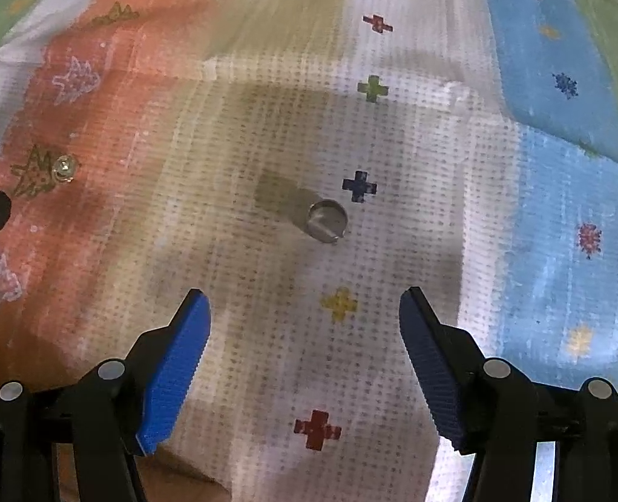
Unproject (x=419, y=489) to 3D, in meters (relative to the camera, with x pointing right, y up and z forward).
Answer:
(0.049, -0.109, 0.138)

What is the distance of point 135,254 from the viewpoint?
16.7 cm

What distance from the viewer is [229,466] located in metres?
0.15

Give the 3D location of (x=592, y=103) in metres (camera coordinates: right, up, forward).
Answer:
(0.204, 0.098, 0.193)

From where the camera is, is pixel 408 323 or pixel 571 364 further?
pixel 571 364

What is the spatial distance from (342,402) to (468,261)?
8.7cm

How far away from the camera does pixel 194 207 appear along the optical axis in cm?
17.3

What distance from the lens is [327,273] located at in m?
0.17

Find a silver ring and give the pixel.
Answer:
(328, 221)

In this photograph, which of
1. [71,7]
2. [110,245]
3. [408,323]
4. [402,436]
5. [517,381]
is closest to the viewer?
[517,381]

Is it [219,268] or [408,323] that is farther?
[219,268]

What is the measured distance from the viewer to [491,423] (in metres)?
0.06

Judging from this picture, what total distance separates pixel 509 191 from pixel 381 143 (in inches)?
2.86

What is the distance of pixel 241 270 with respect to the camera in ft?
0.55

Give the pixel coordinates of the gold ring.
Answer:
(62, 169)

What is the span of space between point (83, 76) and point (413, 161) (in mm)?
211

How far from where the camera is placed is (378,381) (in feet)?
0.50

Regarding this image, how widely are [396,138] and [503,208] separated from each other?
0.218 ft

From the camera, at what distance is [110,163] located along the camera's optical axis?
179mm
